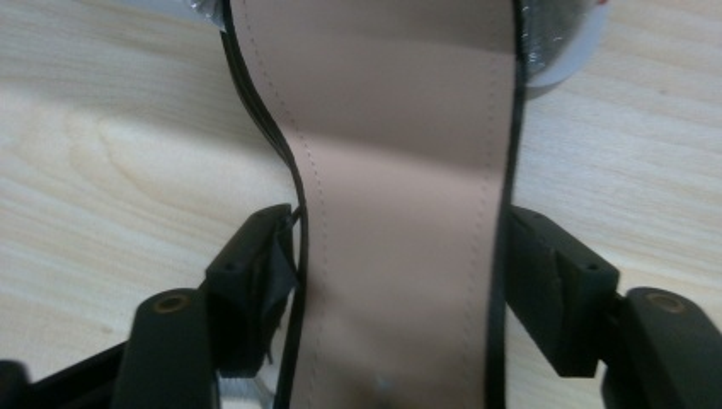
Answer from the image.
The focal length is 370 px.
distance from the worktop at column 104, row 171 to the surface at column 402, row 328 is roughly five inches
The real-world distance between the surface at column 375, row 144 and the surface at column 608, row 357 is approximately three inches.
The estimated depth of the surface at column 402, row 328 from the camera is four inches.
The z-distance from the camera to the worktop at column 104, row 171 is five inches.
In this image, the depth of the sandal at column 401, row 171 is roughly four inches.
Along the camera's viewing axis, the surface at column 53, row 26 is five inches out.
